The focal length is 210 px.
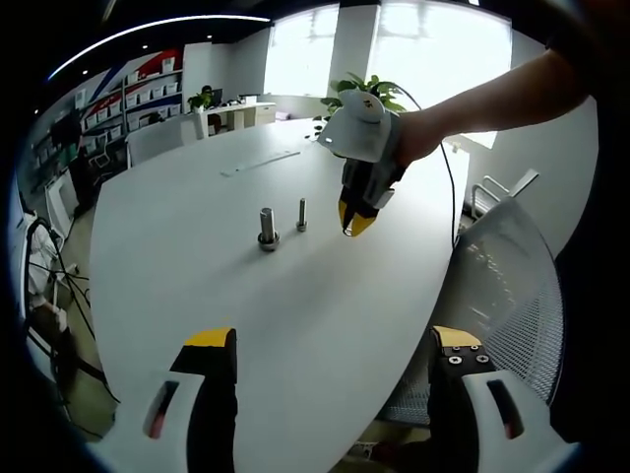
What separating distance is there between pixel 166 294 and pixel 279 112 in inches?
153.72

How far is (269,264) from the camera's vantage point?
0.30 metres

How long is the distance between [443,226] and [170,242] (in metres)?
0.58

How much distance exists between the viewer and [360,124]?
0.17 m

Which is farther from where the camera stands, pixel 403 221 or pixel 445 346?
pixel 403 221

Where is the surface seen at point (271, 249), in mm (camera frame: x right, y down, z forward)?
(-84, 13, 316)

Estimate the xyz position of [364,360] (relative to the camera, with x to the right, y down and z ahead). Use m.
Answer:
(0.044, 0.133, 0.204)

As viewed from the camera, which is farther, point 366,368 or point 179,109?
point 179,109

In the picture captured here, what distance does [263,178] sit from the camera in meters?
0.52

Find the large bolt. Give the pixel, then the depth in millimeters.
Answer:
(268,229), 295 millimeters

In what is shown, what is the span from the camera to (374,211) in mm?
268

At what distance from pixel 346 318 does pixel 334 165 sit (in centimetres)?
52.4

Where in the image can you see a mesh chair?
[512, 285]

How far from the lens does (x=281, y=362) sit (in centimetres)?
19.3

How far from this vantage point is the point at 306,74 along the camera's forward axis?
8.470ft

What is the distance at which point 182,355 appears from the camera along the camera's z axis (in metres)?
0.07

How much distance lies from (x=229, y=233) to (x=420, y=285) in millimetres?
330

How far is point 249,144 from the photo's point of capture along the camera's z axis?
2.511 ft

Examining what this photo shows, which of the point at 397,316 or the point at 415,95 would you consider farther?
the point at 415,95
